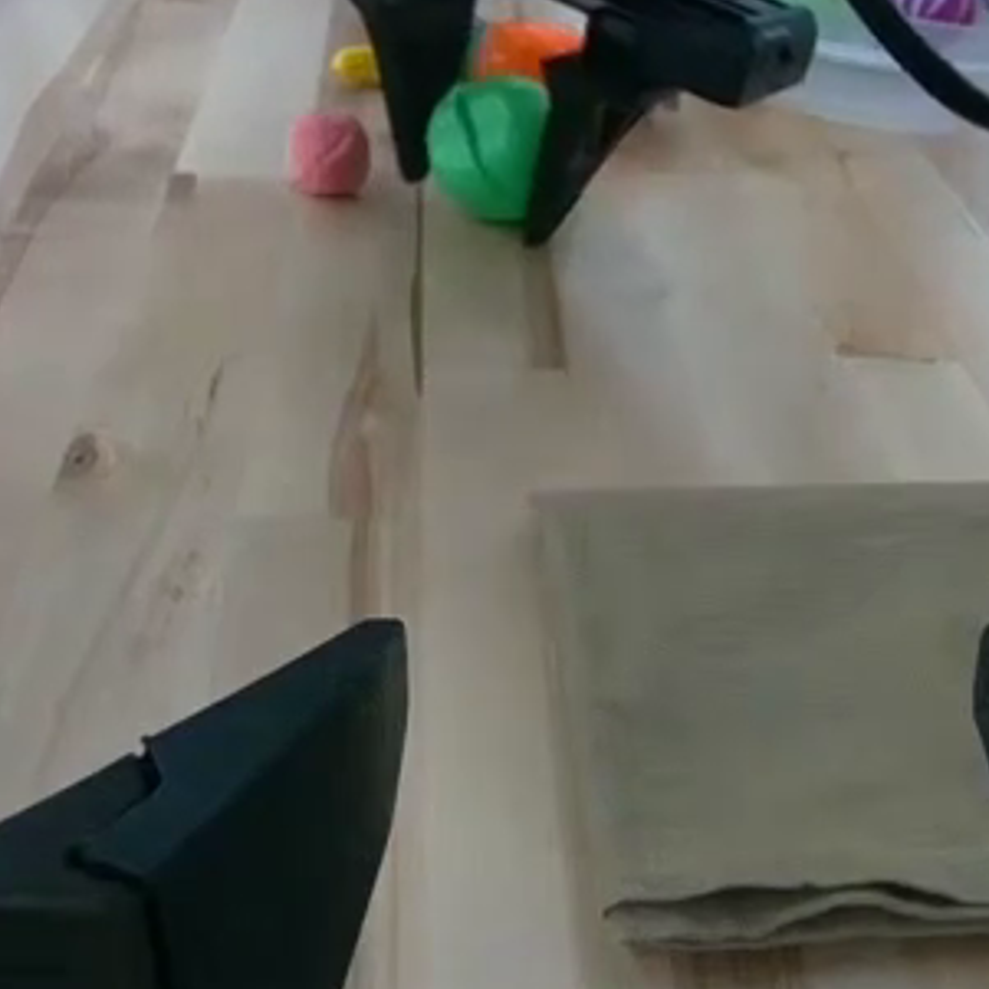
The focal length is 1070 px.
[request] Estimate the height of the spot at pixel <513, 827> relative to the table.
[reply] 0.0 centimeters
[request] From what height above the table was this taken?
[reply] 18.6 centimeters
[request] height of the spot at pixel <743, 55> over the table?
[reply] 8.2 centimeters
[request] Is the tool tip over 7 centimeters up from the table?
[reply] yep
